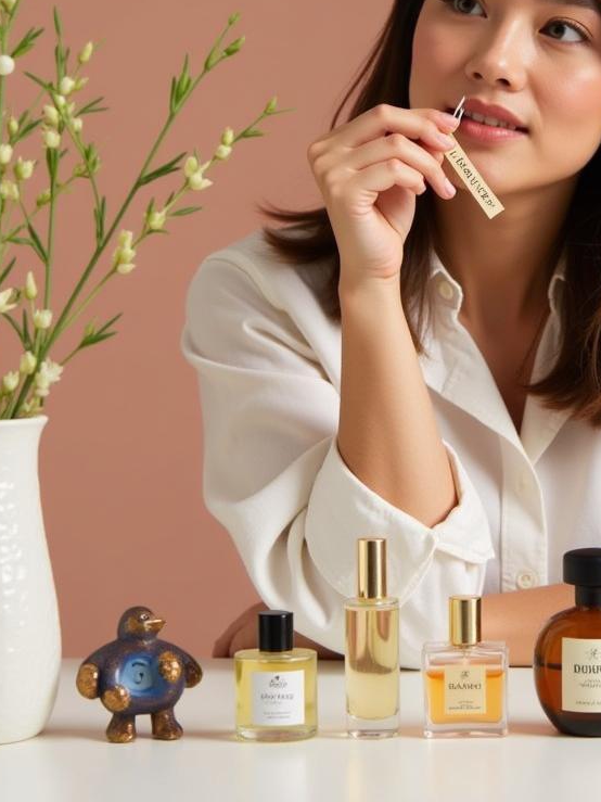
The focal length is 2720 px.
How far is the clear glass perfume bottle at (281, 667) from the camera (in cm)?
157.3
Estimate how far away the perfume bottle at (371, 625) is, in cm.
158.5
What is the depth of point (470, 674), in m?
1.582
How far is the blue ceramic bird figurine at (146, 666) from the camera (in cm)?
157.9
